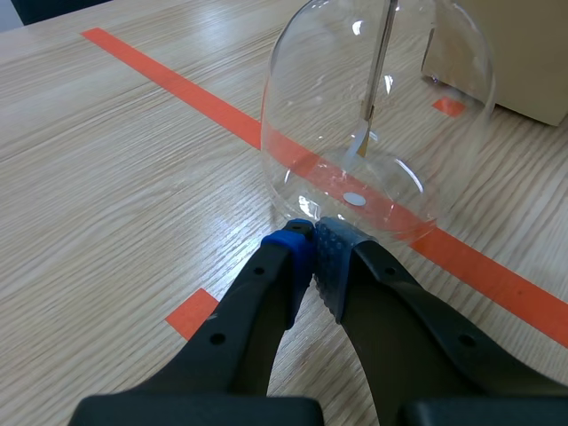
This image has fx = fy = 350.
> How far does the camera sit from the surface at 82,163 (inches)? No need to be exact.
About 8in.
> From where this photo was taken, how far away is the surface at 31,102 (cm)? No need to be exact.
Estimated at 26cm.
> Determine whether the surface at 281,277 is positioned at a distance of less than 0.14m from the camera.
Yes.
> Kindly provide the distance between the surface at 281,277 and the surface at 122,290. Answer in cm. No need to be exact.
Approximately 10cm.
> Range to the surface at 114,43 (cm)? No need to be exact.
It's roughly 32cm from the lens.
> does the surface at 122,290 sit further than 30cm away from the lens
No.
